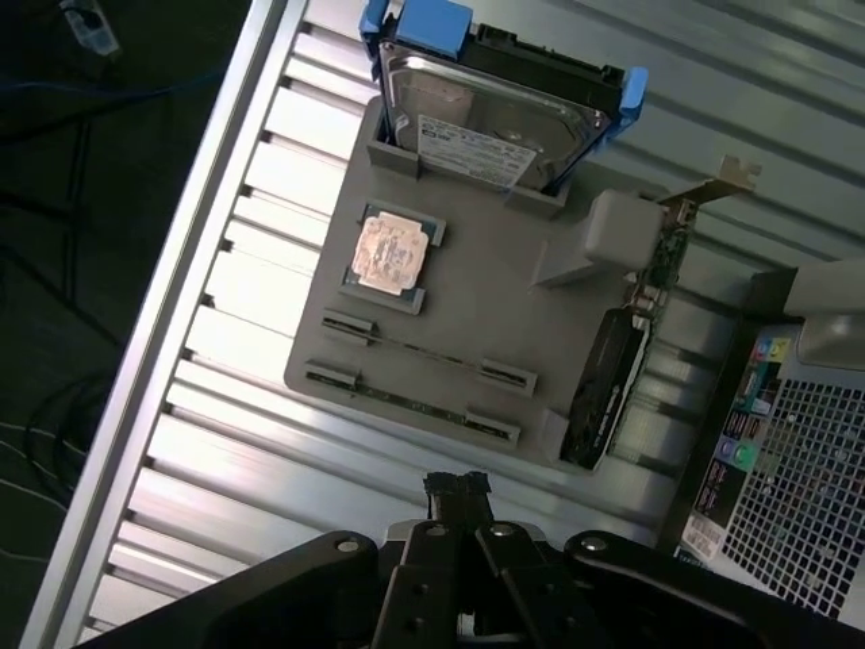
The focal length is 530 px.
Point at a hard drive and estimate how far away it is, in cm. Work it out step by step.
Pixel: (500, 111)
Edges: (375, 61), (604, 141)
Apparent span = √((604 − 375)² + (141 − 61)²) = 243 px
Real span ≈ 10.7 cm
Distance from the camera = focal length × real span / apparent span = 530 × 10.7 / 243 = 23.3 cm
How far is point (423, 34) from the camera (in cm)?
20.6
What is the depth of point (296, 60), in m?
0.36
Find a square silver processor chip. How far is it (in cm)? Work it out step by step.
Pixel: (392, 242)
Edges: (378, 290), (401, 217)
Apparent span = √((401 − 378)² + (290 − 217)²) = 77 px
Real span ≈ 4.9 cm
Distance from the camera = focal length × real span / apparent span = 530 × 4.9 / 77 = 33.7 cm
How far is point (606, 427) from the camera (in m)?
0.29
